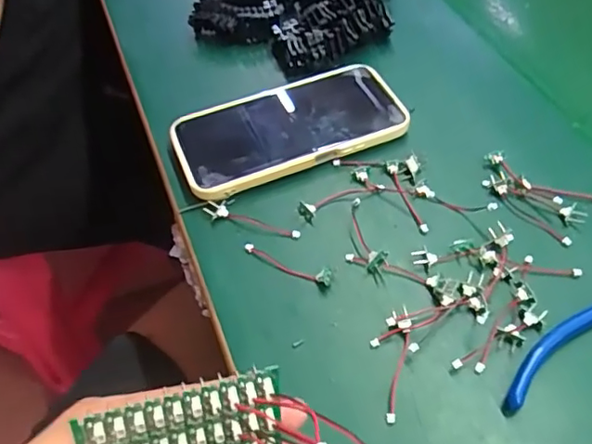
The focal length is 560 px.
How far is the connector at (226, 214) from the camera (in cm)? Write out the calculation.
Opposite edges: (202, 208), (299, 231)
True size parallel to the image plane ≈ 6.8 cm
Size in pixels = √((299 - 202)² + (231 - 208)²) = 100 px
Distance from the camera = focal length × true size / size in pixels = 560 × 6.8 / 100 = 38.1 cm
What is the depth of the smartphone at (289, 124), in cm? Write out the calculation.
Opposite edges: (180, 167), (394, 92)
True size parallel to the image plane ≈ 17.1 cm
Size in pixels = √((394 - 180)² + (167 - 92)²) = 227 px
Distance from the camera = focal length × true size / size in pixels = 560 × 17.1 / 227 = 42.2 cm
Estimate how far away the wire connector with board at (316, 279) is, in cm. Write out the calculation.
Opposite edges: (245, 251), (332, 281)
True size parallel to the image plane ≈ 5.9 cm
Size in pixels = √((332 - 245)² + (281 - 251)²) = 92 px
Distance from the camera = focal length × true size / size in pixels = 560 × 5.9 / 92 = 35.9 cm
